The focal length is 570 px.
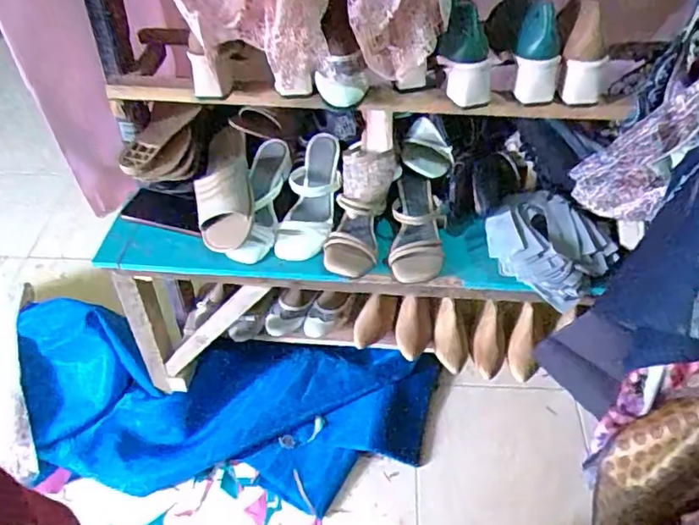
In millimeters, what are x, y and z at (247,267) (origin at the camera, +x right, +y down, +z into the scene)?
(-165, 8, 923)

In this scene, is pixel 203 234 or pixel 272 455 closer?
pixel 203 234

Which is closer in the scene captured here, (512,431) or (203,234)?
(203,234)

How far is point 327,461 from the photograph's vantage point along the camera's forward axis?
1.293m

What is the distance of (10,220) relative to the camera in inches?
71.85

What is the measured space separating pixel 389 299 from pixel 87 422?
0.731m

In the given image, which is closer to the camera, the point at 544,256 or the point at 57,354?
the point at 544,256

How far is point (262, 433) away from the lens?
51.15 inches

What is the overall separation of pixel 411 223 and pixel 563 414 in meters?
0.730

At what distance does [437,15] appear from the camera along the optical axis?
69.0cm

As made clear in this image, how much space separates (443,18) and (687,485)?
24.42 inches

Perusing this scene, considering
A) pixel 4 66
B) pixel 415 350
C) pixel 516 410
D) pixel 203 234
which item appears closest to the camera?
pixel 203 234

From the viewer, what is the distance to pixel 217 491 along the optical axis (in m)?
1.251

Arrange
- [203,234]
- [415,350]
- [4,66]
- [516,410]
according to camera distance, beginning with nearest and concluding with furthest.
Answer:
[203,234] → [415,350] → [516,410] → [4,66]

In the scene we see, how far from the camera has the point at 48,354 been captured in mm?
1292

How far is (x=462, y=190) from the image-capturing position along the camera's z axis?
955 mm

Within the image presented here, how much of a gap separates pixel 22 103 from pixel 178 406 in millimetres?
1594

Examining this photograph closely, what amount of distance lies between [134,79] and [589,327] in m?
0.785

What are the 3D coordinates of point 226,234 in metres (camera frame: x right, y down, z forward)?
(-0.201, -0.046, 0.931)

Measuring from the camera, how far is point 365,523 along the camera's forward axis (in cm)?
122.4

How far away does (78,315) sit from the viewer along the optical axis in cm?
126.1

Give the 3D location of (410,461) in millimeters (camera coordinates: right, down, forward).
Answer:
(139, 450, 1294)

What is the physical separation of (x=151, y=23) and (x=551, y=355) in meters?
0.893
